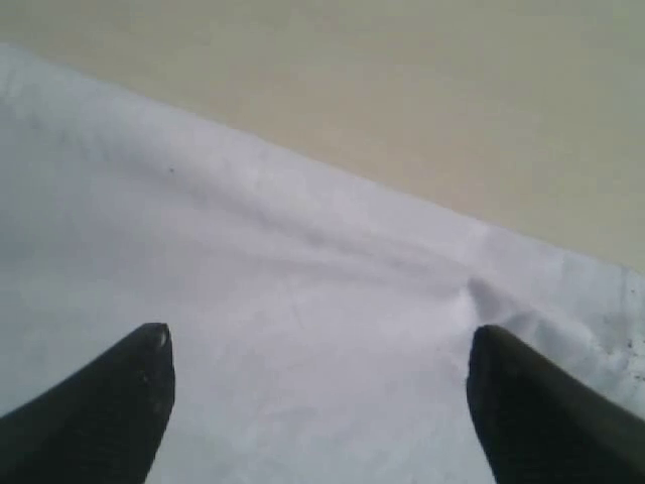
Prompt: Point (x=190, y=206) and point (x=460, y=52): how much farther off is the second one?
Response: Approx. 32 mm

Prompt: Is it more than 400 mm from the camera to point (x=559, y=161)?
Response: Nope

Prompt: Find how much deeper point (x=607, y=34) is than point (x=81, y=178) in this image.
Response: Approx. 52 mm

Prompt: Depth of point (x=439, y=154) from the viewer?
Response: Approx. 231 mm

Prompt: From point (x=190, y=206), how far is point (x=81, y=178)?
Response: Approx. 43 mm

